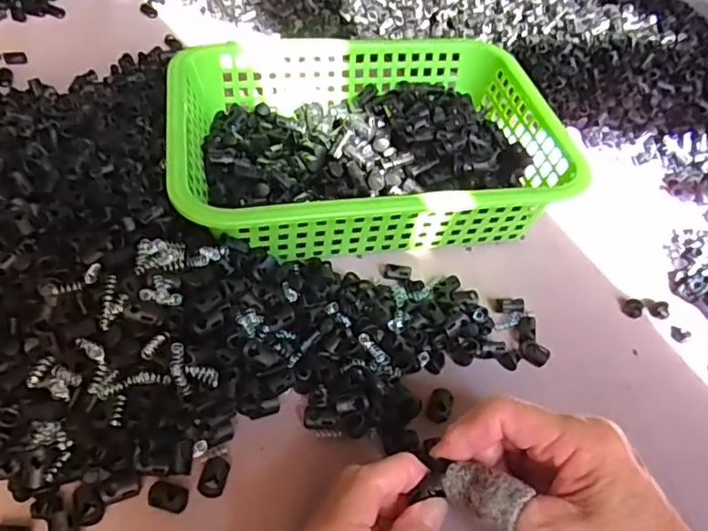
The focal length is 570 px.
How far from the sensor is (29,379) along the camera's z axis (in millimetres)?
320

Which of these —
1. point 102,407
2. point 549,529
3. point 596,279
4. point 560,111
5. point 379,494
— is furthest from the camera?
point 560,111

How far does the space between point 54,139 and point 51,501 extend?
290 millimetres

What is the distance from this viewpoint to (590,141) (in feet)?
1.920

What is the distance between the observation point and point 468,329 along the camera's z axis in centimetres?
39.8

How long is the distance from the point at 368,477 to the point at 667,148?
488 millimetres

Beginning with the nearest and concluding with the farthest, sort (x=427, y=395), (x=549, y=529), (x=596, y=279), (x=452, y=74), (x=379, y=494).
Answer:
(x=549, y=529) < (x=379, y=494) < (x=427, y=395) < (x=596, y=279) < (x=452, y=74)

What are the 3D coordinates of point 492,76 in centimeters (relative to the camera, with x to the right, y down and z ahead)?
(12.9, -17.6, 53.3)

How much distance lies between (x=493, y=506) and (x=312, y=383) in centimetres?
14.3

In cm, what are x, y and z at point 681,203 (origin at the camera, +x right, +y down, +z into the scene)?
(30.7, -5.8, 53.6)

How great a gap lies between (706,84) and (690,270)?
27.6cm

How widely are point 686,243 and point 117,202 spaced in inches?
18.00

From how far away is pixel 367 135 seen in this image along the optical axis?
0.467 m

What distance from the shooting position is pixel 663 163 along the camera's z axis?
1.858 feet

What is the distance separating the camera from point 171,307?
0.337 meters

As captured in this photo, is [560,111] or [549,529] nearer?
[549,529]

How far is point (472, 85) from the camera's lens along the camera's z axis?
0.546 m

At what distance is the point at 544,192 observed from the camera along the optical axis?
41.6 centimetres

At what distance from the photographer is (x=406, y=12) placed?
27.09 inches

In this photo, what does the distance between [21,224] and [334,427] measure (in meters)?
0.235

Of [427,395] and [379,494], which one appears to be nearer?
[379,494]

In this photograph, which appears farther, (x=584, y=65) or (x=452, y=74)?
(x=584, y=65)

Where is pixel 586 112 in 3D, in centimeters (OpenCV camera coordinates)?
(24.4, -16.0, 60.1)
